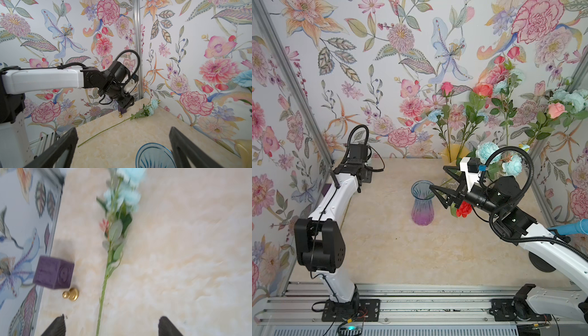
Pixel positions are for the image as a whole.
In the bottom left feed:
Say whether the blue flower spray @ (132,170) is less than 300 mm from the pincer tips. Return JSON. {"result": true}
